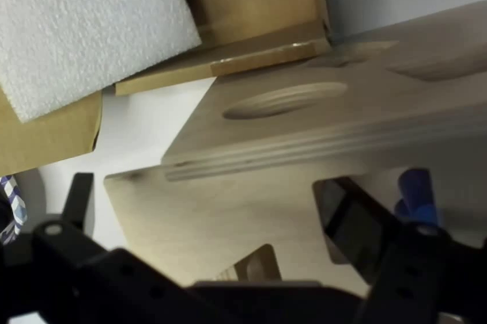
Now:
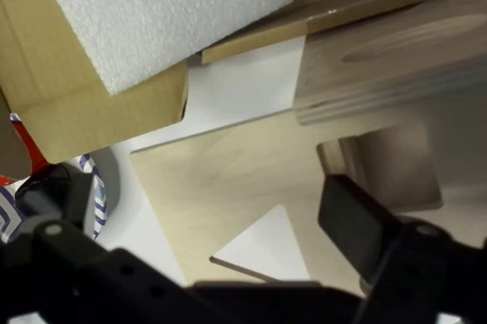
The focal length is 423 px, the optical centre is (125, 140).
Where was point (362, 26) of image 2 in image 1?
[259, 75]
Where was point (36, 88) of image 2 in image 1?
out of view
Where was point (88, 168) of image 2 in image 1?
[9, 188]
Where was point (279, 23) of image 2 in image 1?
[188, 64]
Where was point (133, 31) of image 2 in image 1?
[44, 61]
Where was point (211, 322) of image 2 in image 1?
on the gripper
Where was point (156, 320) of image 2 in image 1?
on the gripper
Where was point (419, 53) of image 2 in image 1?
[279, 120]
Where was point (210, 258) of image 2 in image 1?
hidden
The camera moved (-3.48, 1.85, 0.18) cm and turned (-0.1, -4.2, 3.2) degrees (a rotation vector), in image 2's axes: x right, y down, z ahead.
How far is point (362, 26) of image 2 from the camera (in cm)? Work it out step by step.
In image 1: (259, 75)
Lens distortion: small
Without the rotation = (259, 75) rotated by (0.1, 4.2, -3.2) degrees = (290, 64)
Parallax in x = 290 - 362 = -72 px
Pixels from centre = 290 - 125 = 165 px
Depth = (focal length × move right - pixels from centre × move ahead) / parallax = (423 × (-3.48) - 165 × 0.18) / (-72) = (-1472.04 - 29.7) / (-72) = -1501.74 / (-72) = 20.9 cm
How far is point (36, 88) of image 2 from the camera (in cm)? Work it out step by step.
In image 1: out of view, so can't triangulate
Depth ≈ 26.3 cm
